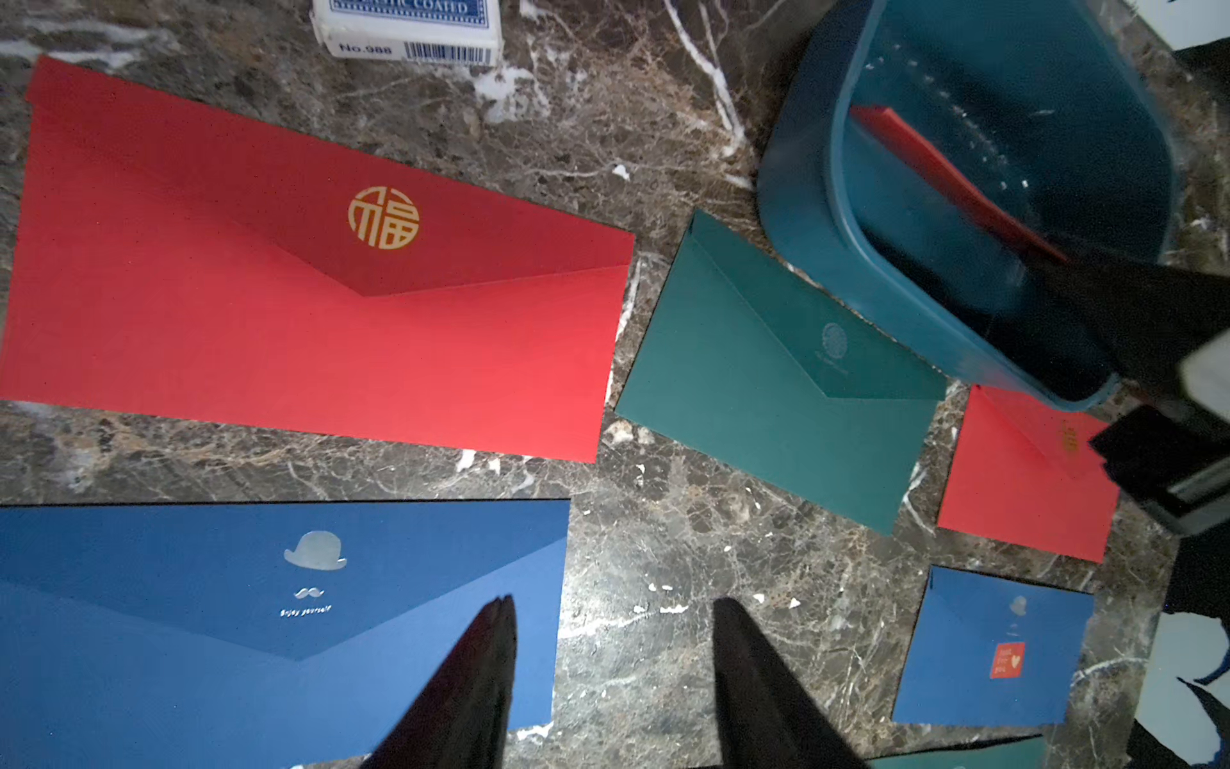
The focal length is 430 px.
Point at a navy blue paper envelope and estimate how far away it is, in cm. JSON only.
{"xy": [993, 658], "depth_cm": 33.8}
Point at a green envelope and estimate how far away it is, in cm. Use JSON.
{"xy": [779, 386], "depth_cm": 25.4}
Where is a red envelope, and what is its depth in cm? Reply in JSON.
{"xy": [254, 276], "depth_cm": 17.0}
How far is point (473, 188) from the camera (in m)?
0.191
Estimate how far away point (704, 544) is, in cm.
24.8
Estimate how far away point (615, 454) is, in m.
0.225
